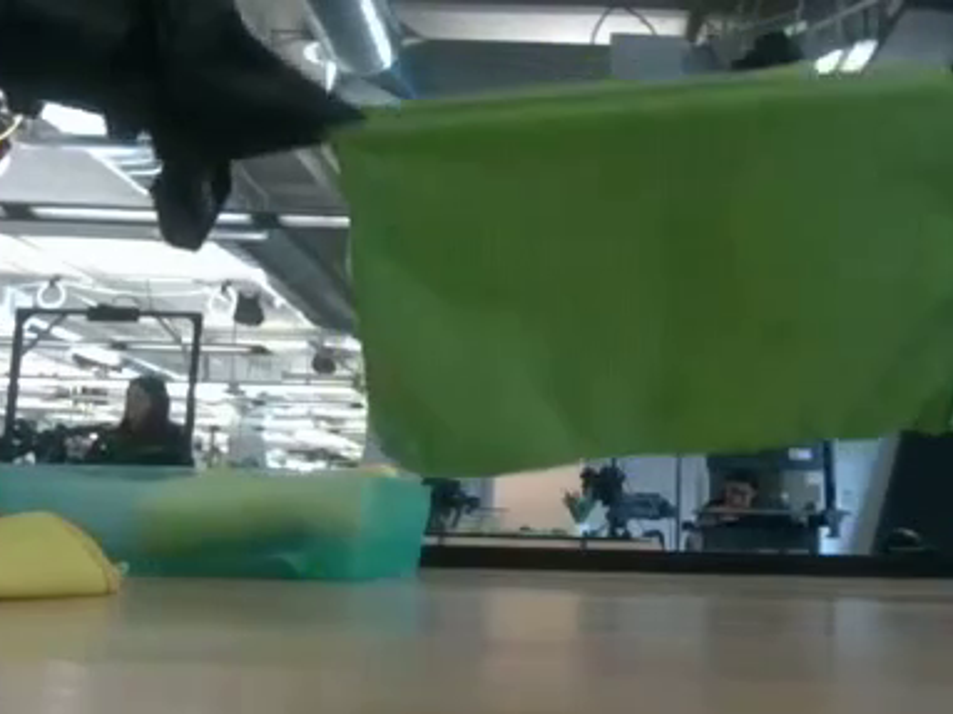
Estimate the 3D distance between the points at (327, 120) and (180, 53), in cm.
6.2
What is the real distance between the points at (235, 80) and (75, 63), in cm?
6.3
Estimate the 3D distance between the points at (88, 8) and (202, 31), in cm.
4.5
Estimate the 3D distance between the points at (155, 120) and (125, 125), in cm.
1.2
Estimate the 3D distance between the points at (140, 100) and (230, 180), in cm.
7.6
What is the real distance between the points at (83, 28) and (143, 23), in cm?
2.5
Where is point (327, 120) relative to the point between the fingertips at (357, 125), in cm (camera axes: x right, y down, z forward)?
-1.0, 0.2, -1.1
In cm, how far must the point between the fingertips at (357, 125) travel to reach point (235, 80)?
5.4
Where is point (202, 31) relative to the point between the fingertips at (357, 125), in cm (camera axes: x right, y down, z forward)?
-5.3, -2.5, -3.8
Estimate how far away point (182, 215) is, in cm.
39.9
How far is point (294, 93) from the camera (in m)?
0.362
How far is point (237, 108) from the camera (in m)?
0.352
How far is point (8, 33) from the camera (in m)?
0.331
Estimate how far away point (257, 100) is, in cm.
35.0
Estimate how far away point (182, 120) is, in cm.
36.6
